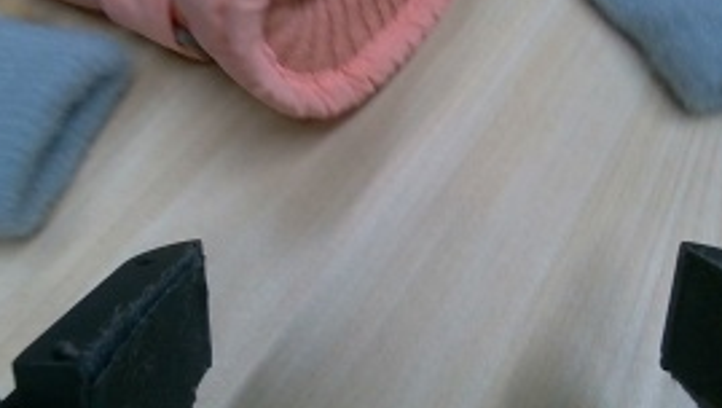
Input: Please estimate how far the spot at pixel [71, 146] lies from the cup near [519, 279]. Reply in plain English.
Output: This photo doesn't show any cup.
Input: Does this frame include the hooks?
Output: No
